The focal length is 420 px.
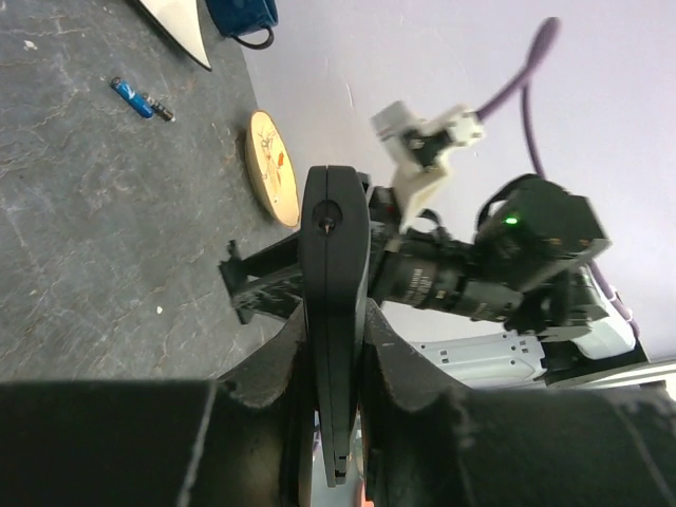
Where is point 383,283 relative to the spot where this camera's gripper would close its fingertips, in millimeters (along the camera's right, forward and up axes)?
(29, 128, 0)

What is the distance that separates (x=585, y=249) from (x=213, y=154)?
0.425 metres

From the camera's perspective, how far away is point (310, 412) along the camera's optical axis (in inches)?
4.06

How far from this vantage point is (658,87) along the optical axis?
716 millimetres

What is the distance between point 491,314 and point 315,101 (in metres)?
0.593

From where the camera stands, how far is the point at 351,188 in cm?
8.3

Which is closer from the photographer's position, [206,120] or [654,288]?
[206,120]

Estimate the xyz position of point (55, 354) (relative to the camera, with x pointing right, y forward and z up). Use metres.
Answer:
(-0.166, 0.236, -0.057)

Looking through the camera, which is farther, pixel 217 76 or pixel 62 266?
pixel 217 76

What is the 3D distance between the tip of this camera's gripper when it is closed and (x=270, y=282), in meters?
0.144

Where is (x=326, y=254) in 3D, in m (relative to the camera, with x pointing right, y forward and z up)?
(-0.003, 0.078, 0.000)

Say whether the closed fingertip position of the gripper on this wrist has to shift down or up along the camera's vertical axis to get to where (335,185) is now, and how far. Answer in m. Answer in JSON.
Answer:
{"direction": "up", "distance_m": 0.033}

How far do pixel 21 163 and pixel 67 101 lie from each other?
0.072m

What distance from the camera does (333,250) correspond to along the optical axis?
0.078 metres

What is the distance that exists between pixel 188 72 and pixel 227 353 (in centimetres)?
33.5

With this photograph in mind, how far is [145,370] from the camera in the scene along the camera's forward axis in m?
0.306

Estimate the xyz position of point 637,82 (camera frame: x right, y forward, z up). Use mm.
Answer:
(513, 718, 301)

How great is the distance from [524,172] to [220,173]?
0.556m

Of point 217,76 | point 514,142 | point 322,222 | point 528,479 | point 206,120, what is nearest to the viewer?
point 528,479

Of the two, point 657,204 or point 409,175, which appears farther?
point 657,204

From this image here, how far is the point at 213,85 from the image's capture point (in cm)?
56.7

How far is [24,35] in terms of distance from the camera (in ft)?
0.877

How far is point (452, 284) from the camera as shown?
293 mm

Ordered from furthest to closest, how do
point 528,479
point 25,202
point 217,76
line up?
point 217,76 > point 25,202 > point 528,479

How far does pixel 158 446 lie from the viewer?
0.031m

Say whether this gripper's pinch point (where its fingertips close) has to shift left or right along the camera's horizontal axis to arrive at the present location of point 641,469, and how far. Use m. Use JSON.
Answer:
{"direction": "right", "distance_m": 0.024}

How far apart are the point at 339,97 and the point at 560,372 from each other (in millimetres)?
580
